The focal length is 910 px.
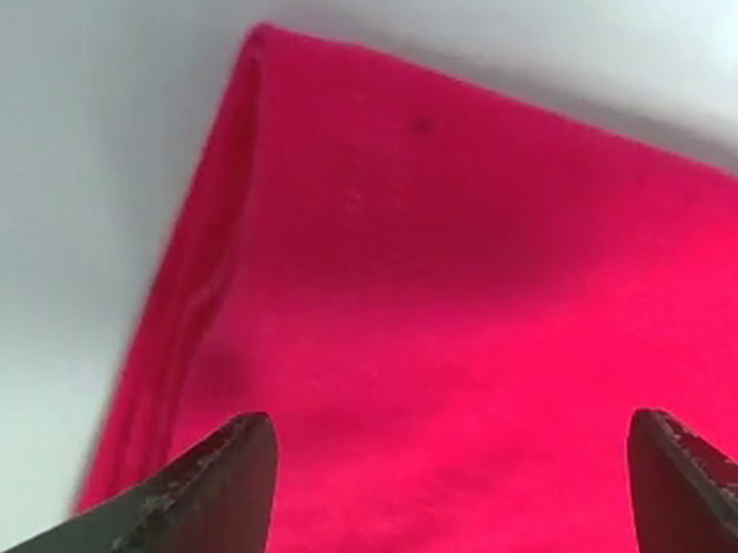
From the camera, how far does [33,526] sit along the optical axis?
0.179 m

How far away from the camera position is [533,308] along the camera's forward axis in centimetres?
17.4

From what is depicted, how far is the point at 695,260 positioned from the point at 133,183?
0.107 m

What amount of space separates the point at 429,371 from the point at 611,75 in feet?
0.214

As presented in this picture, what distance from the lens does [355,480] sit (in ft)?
0.610

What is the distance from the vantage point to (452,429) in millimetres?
184

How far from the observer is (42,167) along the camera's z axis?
147 millimetres

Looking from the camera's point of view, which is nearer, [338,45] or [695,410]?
[338,45]

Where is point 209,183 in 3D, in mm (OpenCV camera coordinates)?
(-26, -15, 152)

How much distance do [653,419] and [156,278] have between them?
8.7cm

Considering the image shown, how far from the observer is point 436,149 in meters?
0.155

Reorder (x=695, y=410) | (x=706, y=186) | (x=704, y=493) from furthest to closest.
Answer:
(x=695, y=410), (x=706, y=186), (x=704, y=493)

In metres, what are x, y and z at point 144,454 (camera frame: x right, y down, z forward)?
(-0.042, 0.033, 0.171)

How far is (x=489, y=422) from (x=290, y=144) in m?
0.073

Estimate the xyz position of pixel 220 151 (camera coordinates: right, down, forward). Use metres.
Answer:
(-0.024, -0.020, 0.150)

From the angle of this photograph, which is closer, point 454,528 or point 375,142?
point 375,142

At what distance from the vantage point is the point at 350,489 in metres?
0.187

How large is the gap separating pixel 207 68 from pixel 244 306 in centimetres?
4.1

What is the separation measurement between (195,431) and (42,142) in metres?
0.058

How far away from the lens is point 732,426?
19.9 cm

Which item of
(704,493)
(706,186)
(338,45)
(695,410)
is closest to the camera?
(704,493)

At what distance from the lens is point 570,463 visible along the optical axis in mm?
195

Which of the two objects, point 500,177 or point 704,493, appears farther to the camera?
point 500,177
